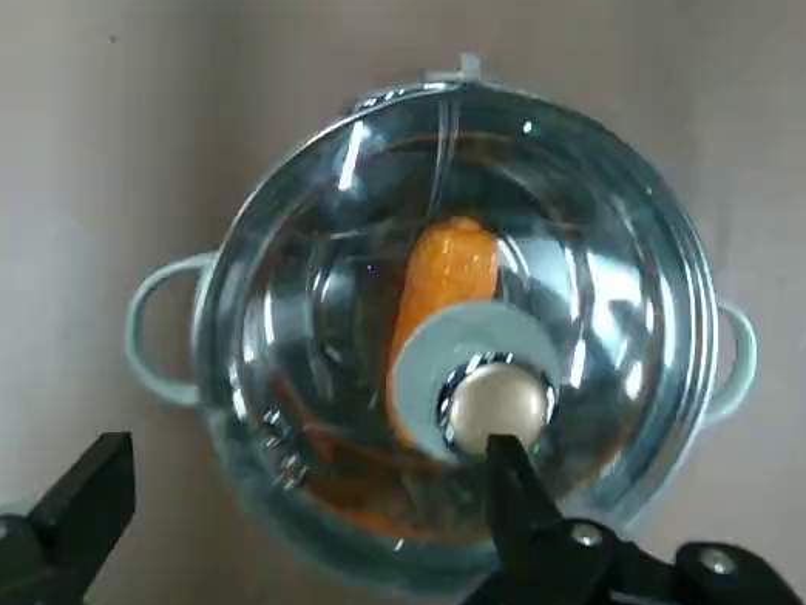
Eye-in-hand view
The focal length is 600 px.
| the orange corn at (445,275) approach depth from the fingertips | 17.1 cm |
| required lateral move for the orange corn at (445,275) | Right |
